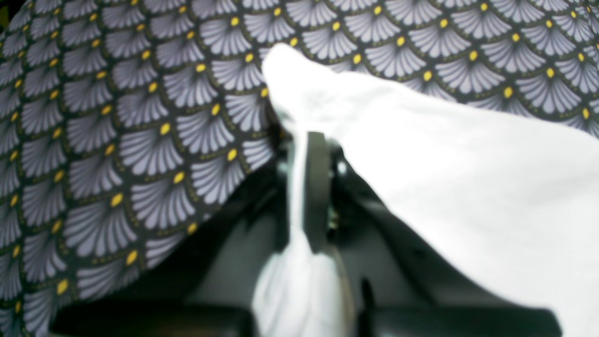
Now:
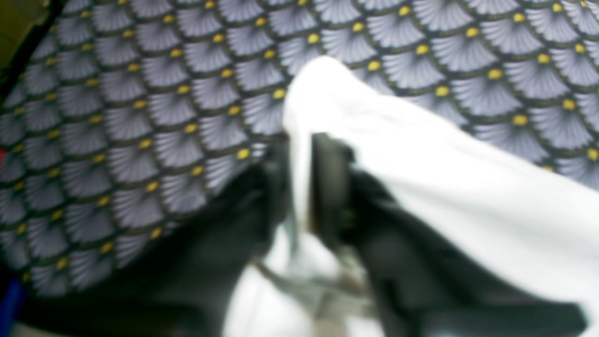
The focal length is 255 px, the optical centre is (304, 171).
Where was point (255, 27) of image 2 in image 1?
out of view
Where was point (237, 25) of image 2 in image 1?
out of view
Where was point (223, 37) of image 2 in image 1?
out of view
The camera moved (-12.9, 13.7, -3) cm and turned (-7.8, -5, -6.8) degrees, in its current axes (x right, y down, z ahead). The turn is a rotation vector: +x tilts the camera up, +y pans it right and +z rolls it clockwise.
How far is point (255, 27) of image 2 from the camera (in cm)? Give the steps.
In image 1: out of view, so can't triangulate
Depth by eye: about 15.1 cm
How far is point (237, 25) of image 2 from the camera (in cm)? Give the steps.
In image 1: out of view, so can't triangulate
Depth by eye: about 15.3 cm
